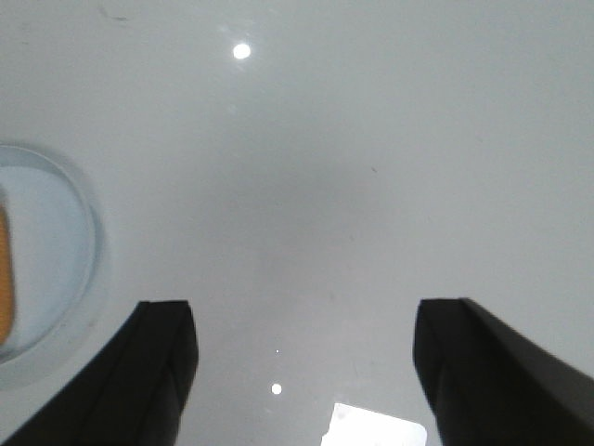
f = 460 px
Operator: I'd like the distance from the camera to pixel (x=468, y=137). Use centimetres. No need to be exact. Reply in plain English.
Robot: The distance between the camera and pixel (x=468, y=137) comes out to 40 cm.
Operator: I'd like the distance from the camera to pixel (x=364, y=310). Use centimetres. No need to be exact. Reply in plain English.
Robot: The distance between the camera and pixel (x=364, y=310) comes out to 38 cm.
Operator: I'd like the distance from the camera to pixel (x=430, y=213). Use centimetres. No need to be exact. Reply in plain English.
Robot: The distance between the camera and pixel (x=430, y=213) comes out to 39 cm.
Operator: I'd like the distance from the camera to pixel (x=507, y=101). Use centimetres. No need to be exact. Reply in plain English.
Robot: The distance between the camera and pixel (x=507, y=101) comes out to 40 cm.
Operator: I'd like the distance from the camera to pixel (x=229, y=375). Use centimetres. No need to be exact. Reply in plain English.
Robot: The distance between the camera and pixel (x=229, y=375) comes out to 37 cm.
